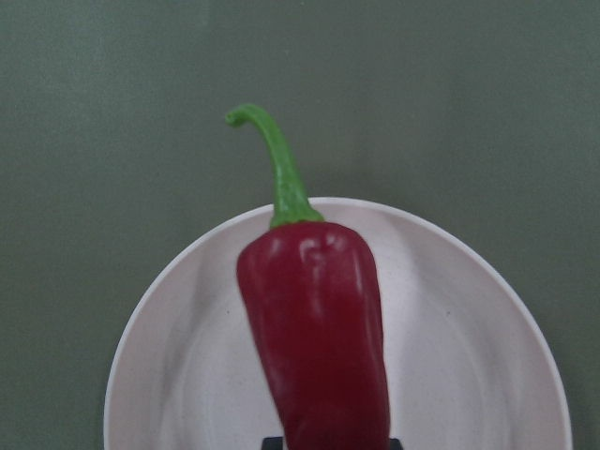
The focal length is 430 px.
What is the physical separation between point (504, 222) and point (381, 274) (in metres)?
0.066

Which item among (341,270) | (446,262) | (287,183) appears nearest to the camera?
(341,270)

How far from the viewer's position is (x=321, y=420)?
0.136m

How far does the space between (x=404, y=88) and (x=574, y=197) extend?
0.098 meters

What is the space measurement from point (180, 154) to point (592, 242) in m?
0.212

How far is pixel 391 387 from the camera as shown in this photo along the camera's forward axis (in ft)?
0.683

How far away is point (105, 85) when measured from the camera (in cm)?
24.8

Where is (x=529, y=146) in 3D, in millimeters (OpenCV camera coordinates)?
(113, -39, 214)

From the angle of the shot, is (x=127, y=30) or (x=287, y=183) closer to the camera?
(x=287, y=183)

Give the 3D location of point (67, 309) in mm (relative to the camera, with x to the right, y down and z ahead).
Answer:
(-128, 46, 239)

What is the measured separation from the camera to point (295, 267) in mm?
131

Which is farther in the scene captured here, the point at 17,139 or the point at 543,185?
the point at 17,139

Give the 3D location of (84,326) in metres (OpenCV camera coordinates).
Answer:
(-0.117, 0.055, 0.237)

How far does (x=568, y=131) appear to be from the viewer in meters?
0.212

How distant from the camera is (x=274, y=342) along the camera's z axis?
0.136 m

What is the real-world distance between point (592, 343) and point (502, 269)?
52mm

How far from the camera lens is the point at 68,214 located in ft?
0.801

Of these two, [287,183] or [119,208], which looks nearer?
[287,183]

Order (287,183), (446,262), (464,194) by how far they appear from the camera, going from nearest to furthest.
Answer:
(287,183), (446,262), (464,194)

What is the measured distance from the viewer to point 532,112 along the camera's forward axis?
0.704 ft

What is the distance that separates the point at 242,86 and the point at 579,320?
0.673 ft

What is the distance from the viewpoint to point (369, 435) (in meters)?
0.138

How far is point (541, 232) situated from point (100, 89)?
24.7 cm
